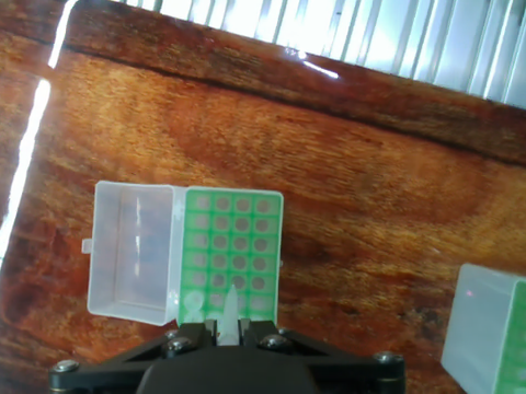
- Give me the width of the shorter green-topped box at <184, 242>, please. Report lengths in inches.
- 4.5 inches.
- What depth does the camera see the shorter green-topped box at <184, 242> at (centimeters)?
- 43.0 centimeters.
